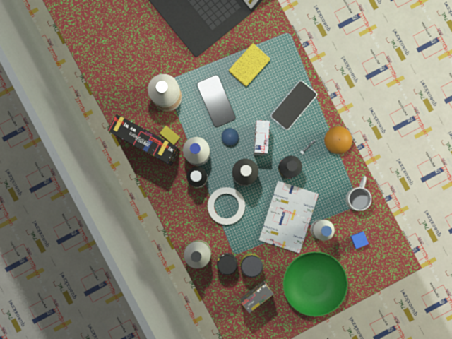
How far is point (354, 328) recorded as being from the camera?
14.920ft

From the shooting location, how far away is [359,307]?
4.550 m

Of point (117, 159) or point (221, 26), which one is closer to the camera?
point (221, 26)

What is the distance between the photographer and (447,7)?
4.584 meters

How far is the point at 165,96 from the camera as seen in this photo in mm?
3392

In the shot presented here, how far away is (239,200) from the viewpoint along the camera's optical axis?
3.628 metres

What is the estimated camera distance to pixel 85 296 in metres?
4.551

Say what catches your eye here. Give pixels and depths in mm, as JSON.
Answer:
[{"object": "bottle", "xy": [245, 171], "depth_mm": 3354}]

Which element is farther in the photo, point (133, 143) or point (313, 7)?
point (313, 7)

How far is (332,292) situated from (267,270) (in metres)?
0.205

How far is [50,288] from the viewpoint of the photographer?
4.552m

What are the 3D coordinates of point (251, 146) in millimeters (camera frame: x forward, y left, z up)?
(3657, -78, 70)

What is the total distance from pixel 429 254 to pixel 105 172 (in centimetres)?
127.7

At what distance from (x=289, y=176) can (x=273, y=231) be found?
213 mm

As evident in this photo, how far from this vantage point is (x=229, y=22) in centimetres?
365.7

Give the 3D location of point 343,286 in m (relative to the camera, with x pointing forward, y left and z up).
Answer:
(3.614, -0.352, -0.350)

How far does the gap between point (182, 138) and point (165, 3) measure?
1.352 ft
